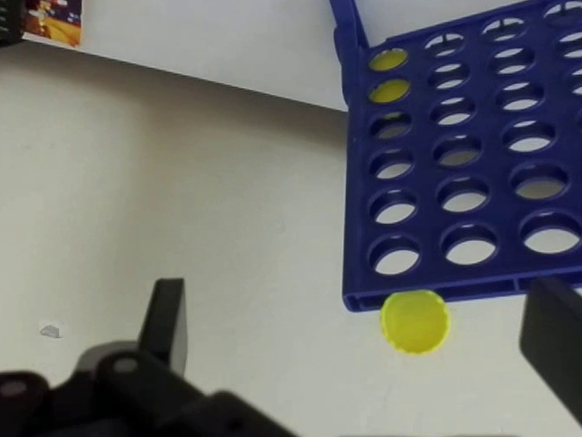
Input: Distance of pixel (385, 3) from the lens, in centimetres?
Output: 45.1 centimetres
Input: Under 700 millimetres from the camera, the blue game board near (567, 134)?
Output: yes
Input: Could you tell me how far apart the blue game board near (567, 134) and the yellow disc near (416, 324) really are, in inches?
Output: 4.7 inches
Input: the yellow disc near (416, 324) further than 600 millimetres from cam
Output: no
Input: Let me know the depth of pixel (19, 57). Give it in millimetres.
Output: 541 millimetres
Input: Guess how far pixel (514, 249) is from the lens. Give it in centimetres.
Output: 28.7 centimetres
